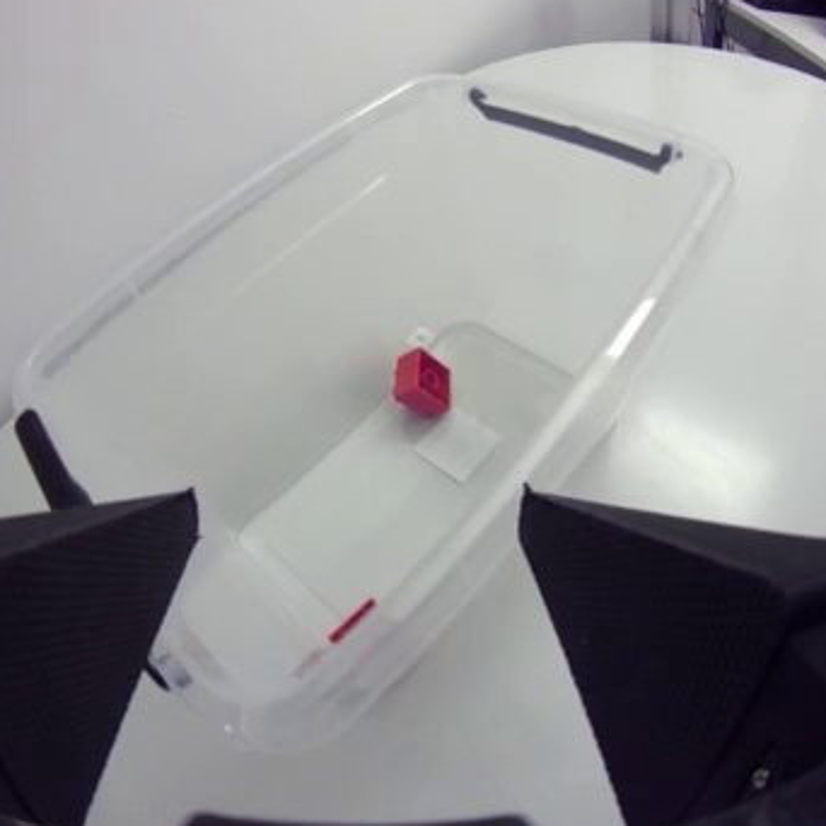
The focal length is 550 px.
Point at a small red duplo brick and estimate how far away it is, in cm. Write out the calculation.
Pixel: (419, 368)
Opposite edges: (421, 348), (421, 414)
Size in pixels = 414 - 348 = 66 px
Real size ≈ 4.1 cm
Distance from the camera = focal length * real size / size in pixels = 550 * 4.1 / 66 = 34.2 cm
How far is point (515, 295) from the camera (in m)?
0.402
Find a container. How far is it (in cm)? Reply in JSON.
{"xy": [339, 551], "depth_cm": 30.7}
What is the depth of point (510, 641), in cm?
25.2
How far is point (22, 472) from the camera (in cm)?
40.2
